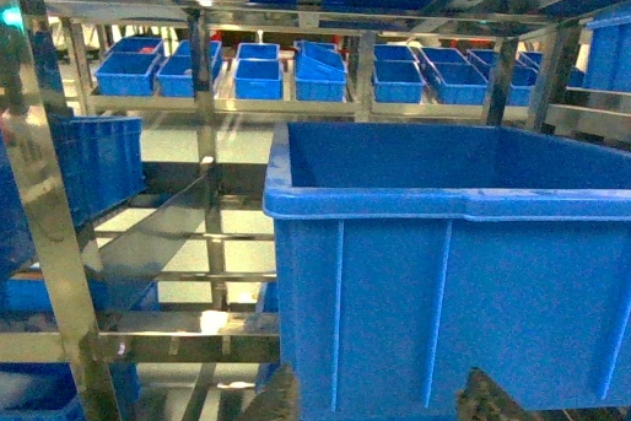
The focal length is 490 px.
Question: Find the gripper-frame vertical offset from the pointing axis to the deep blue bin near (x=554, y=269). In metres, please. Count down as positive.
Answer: 0.091

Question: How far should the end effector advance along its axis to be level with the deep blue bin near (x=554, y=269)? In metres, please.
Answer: 0.202

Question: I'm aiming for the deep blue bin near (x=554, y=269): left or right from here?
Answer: right

